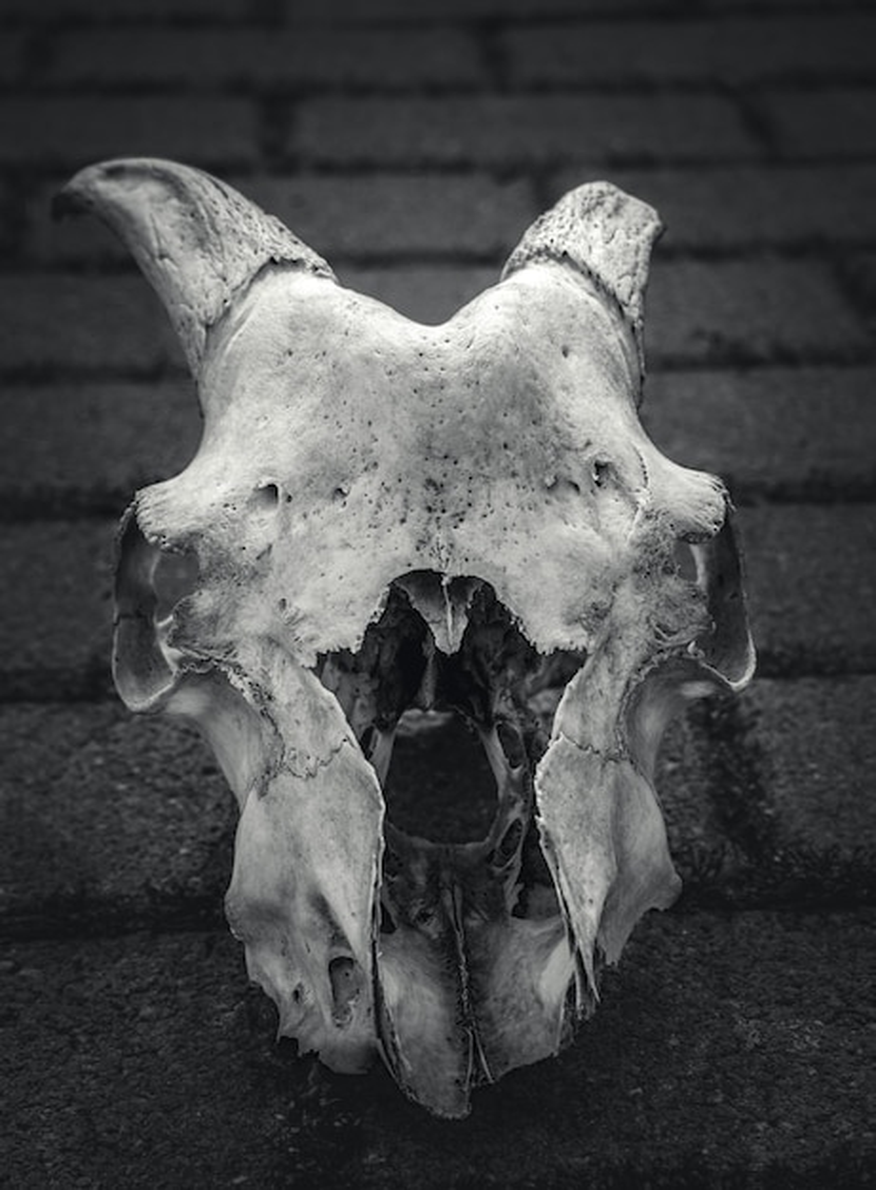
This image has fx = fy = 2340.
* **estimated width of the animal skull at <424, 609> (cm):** 13
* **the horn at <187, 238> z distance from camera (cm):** 57
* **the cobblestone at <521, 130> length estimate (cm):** 18
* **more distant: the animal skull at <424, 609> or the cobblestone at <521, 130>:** cobblestone
